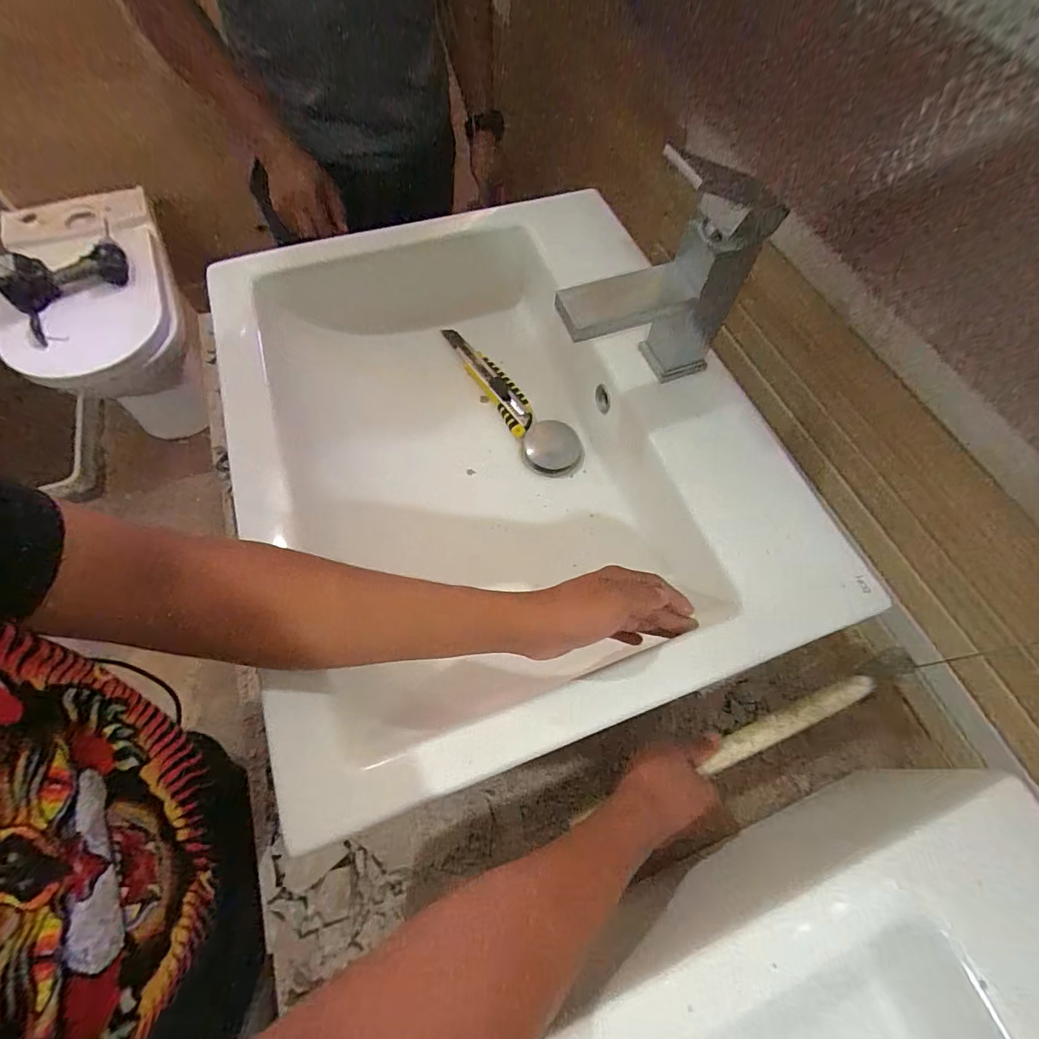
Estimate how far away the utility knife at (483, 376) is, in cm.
55.8
